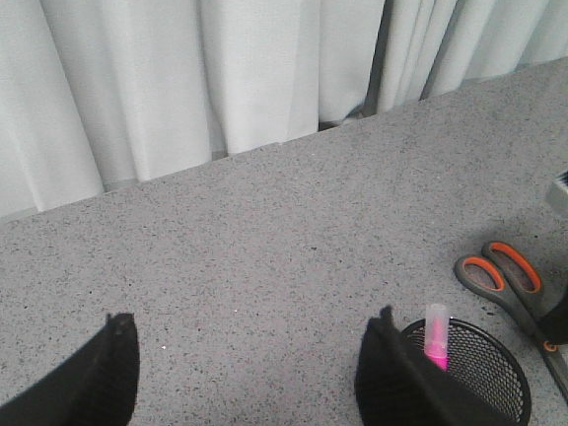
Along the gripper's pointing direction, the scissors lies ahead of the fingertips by 0.322 meters.
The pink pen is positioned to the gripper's right.
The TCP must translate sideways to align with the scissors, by 0.260 meters to the right.
